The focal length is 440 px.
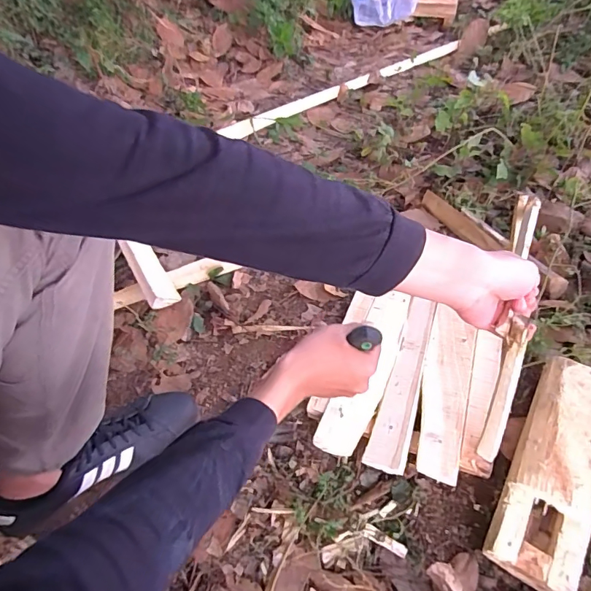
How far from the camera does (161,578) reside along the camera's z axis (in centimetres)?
32.0

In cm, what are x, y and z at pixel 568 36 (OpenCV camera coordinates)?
(81.7, -77.3, 126.5)

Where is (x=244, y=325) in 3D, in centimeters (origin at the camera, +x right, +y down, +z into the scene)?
(-8.8, 5.2, 79.5)

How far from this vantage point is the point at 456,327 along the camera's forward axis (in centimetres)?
68.8

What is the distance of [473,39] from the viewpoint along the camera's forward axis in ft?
4.49

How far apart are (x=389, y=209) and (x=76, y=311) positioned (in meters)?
0.30

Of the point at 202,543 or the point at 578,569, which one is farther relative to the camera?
the point at 202,543

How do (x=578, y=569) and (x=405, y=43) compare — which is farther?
(x=405, y=43)

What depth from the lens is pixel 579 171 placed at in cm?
90.6

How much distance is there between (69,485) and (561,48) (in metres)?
1.61

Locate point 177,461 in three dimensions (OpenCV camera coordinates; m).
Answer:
(-0.094, 0.134, 0.367)

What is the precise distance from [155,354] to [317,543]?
39.4cm

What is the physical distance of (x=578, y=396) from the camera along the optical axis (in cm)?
54.5

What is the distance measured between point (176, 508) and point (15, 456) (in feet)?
0.91

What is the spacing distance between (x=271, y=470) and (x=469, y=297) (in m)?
0.40

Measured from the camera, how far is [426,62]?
4.408 ft

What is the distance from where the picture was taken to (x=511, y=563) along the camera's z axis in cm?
49.7

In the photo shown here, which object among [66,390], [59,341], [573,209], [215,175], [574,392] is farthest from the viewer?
[573,209]

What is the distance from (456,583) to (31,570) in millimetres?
435

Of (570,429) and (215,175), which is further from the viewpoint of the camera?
(570,429)

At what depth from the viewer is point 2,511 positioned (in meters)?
0.55

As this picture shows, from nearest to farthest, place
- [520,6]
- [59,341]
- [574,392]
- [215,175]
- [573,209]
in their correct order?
[215,175]
[59,341]
[574,392]
[573,209]
[520,6]

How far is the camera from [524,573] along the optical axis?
49.4 centimetres
